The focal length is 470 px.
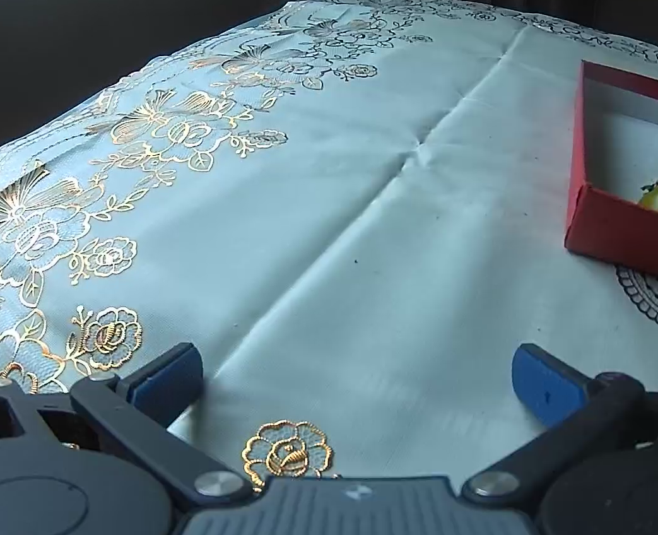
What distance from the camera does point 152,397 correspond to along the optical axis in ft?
0.36

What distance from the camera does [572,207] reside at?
7.48 inches

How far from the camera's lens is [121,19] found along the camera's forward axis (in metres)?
0.64

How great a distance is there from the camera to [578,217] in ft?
0.58

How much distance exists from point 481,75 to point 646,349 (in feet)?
0.88

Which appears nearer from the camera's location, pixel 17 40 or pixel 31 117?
pixel 17 40

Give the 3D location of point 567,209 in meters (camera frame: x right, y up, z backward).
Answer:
(0.118, 0.028, -0.211)

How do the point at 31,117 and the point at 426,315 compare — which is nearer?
the point at 426,315

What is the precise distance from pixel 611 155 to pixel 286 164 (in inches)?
7.68

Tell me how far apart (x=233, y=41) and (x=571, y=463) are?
46.2 centimetres

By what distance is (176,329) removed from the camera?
168 mm

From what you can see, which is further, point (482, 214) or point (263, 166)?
point (263, 166)

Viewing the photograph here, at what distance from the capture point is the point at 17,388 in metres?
0.09

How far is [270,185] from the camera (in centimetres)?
23.4

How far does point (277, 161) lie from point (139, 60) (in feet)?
1.99

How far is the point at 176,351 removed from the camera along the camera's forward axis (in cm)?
13.3

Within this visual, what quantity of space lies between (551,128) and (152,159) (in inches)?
9.81

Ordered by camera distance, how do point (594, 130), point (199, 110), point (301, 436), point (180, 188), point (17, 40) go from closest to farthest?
point (301, 436)
point (180, 188)
point (594, 130)
point (199, 110)
point (17, 40)

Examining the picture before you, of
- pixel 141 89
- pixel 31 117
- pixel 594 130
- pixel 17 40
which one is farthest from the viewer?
pixel 31 117

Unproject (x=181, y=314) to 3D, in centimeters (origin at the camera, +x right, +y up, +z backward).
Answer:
(-5.6, -1.8, -17.3)

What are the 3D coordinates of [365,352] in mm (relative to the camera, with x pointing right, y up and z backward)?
(12, -29, -159)

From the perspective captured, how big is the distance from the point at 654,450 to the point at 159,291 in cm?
17.4

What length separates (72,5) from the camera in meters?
0.58
